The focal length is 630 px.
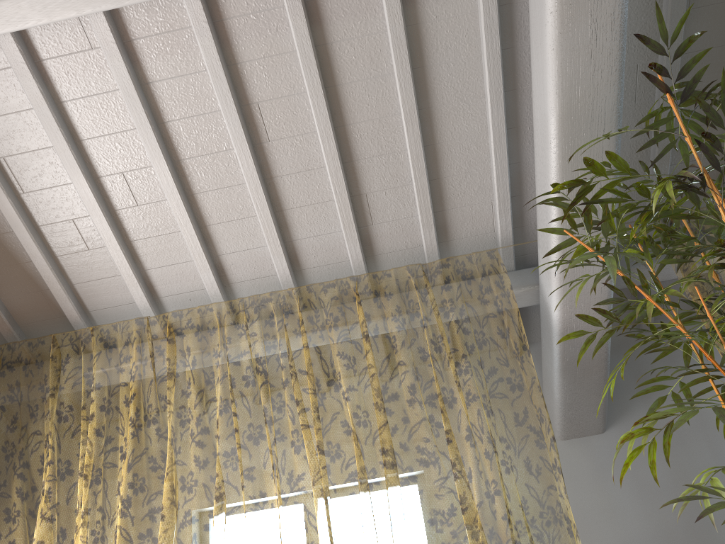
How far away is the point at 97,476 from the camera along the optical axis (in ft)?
39.2

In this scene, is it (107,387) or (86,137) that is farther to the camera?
(107,387)

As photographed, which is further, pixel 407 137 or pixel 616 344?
pixel 616 344

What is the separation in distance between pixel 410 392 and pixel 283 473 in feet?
9.26

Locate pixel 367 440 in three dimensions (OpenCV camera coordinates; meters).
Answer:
(0.08, 2.91, 10.82)

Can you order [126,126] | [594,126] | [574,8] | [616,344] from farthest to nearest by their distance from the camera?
[616,344] → [126,126] → [594,126] → [574,8]

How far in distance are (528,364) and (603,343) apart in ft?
26.6

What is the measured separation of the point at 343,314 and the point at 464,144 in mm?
8030

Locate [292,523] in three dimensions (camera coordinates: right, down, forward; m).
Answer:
(-1.22, 4.38, 10.96)

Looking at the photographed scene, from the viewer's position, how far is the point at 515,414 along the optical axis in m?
9.90

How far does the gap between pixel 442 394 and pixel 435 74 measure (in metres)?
8.02

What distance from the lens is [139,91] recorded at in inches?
117

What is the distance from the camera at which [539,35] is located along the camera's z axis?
8.34 ft

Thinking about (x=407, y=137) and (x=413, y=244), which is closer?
(x=407, y=137)

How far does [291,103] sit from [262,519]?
9.65 metres

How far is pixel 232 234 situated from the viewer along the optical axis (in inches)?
138

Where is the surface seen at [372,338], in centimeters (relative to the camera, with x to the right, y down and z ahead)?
(17, 119, 1131)

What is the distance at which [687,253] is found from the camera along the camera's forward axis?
2.09m

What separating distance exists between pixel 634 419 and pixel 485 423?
20.5ft

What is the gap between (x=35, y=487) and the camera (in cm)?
1218

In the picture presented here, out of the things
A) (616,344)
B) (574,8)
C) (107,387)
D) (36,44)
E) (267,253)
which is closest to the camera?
(574,8)

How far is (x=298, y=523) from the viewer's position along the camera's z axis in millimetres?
10930

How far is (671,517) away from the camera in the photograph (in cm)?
356
